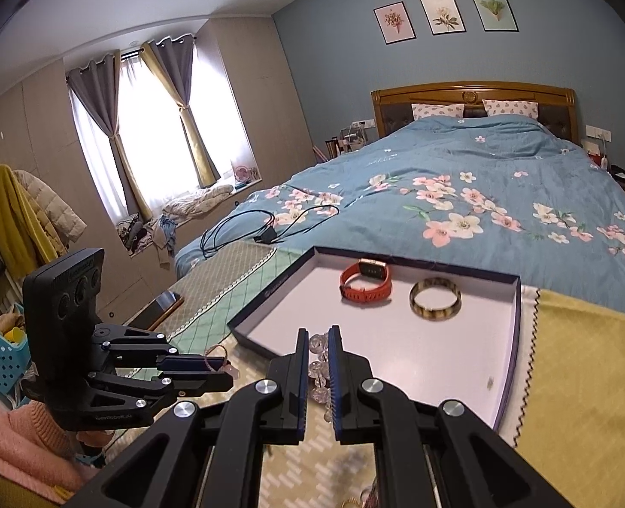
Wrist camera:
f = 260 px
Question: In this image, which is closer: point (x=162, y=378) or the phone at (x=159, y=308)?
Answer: point (x=162, y=378)

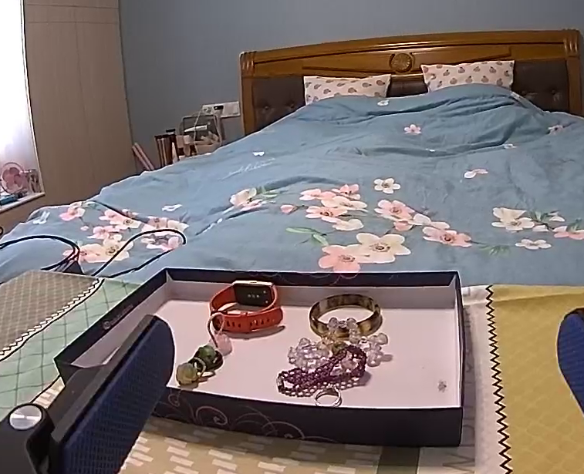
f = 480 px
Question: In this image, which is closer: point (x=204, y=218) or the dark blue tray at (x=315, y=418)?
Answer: the dark blue tray at (x=315, y=418)

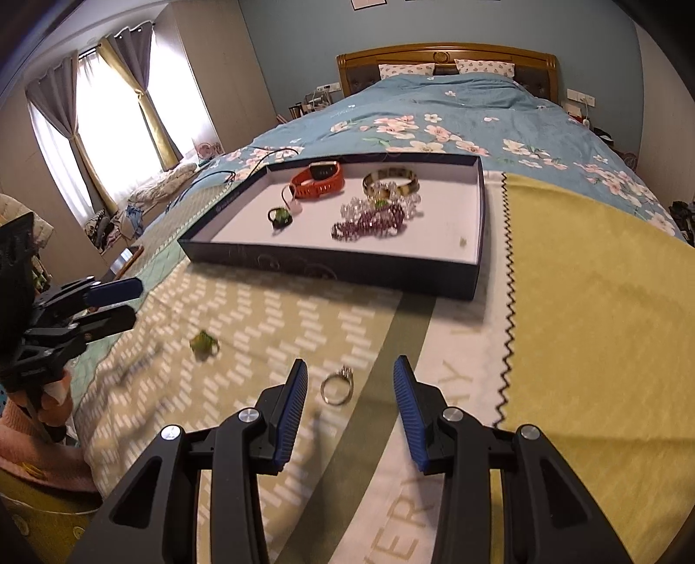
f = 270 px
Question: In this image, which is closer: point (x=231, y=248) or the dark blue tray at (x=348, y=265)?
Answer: the dark blue tray at (x=348, y=265)

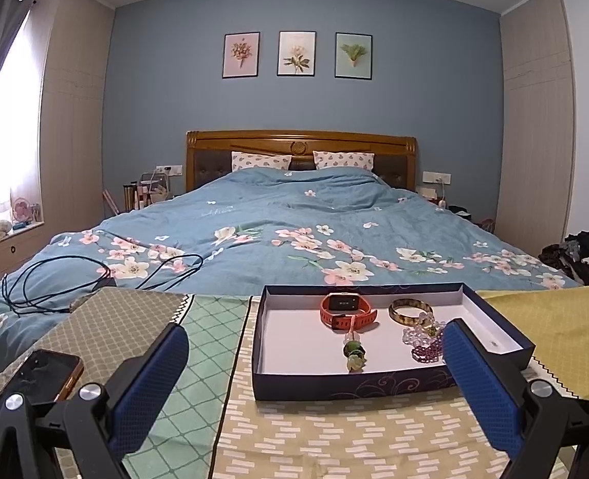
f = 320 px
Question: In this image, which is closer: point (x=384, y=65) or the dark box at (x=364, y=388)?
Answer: the dark box at (x=364, y=388)

